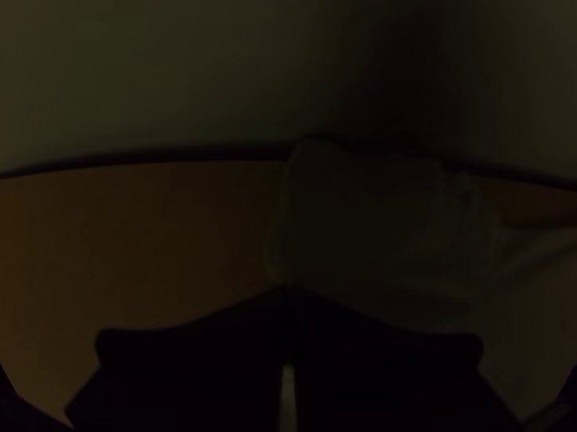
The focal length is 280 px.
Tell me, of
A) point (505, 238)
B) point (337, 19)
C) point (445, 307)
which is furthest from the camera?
point (505, 238)

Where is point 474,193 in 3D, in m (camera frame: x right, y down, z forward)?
(0.158, -0.020, 0.197)

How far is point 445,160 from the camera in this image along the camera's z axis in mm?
251

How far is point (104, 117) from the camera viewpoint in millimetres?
164

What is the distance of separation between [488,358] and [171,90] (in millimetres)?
328

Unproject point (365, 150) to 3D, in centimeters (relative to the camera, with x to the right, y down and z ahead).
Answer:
(6.5, -5.5, 22.3)

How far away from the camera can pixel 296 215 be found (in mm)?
169

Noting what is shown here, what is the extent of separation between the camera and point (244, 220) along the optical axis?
191mm

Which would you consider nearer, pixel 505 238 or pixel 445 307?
pixel 445 307

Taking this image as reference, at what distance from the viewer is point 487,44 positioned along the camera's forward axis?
12.7 cm

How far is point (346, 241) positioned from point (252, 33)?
0.14 meters

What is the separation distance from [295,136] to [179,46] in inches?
4.64

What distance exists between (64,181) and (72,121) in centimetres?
6.1

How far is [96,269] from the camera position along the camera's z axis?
0.16 meters

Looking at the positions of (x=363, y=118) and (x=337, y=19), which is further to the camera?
(x=363, y=118)

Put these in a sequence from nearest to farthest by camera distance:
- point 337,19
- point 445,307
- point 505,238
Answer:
point 337,19 < point 445,307 < point 505,238

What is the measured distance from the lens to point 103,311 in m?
0.15

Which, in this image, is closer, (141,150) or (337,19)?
(337,19)

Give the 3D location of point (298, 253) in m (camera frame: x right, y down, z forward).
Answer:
(0.006, 0.022, 0.161)

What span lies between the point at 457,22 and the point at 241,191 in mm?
194

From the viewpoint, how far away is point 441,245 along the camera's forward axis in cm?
17.5

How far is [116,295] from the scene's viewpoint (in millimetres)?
159

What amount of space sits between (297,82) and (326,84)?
0.78 inches
